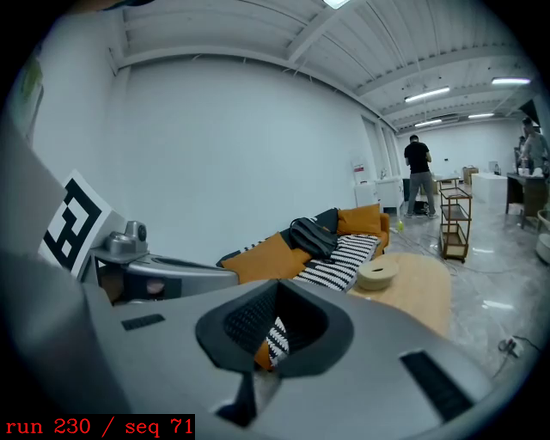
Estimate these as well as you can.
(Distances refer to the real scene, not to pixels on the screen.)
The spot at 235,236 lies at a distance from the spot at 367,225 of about 4.5 feet.
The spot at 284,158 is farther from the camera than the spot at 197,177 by 1.3 feet.
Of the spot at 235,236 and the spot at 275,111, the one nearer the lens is the spot at 235,236.
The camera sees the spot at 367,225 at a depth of 4.1 feet.
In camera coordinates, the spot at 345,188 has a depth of 6.2 feet.
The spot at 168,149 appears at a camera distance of 2.5 feet.
